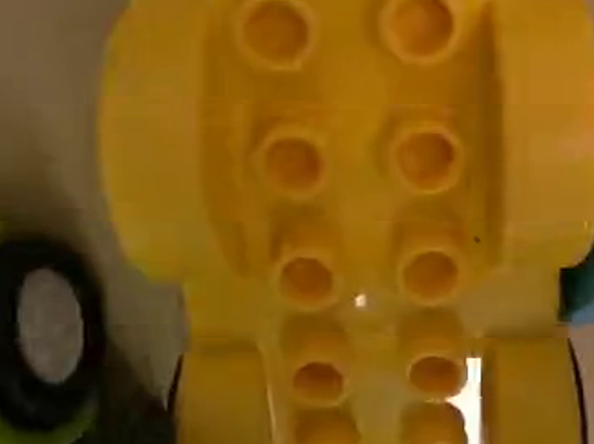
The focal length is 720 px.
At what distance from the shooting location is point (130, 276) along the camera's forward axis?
0.129 m

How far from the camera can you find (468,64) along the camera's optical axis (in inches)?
3.17

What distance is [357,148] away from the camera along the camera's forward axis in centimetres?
8.6

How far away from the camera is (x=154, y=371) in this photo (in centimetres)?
13.7

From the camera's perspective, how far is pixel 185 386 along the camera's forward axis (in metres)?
0.101

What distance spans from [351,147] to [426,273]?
19 mm

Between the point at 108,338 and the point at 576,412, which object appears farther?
the point at 108,338

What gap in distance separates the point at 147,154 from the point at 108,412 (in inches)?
2.95

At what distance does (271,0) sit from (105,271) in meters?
0.066

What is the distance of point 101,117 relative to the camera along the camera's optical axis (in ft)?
0.277

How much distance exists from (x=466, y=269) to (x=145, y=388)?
0.246ft

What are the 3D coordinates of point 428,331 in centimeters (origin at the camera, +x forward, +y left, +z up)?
(9.4, -1.7, -1.4)

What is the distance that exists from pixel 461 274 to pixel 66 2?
7.0 centimetres

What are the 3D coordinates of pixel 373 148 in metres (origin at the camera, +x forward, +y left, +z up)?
(0.085, -0.009, 0.009)

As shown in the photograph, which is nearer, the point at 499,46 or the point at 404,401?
the point at 499,46

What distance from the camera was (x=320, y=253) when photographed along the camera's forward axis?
0.087 m

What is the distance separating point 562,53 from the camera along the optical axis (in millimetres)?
75

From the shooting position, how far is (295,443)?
0.103m

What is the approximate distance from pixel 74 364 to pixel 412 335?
2.11 inches

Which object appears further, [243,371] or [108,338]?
[108,338]

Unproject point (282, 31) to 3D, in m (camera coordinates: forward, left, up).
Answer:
(0.083, 0.002, 0.022)

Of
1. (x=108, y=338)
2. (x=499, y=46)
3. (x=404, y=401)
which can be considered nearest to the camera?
(x=499, y=46)

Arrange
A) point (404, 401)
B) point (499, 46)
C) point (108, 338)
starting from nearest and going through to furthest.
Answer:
1. point (499, 46)
2. point (404, 401)
3. point (108, 338)
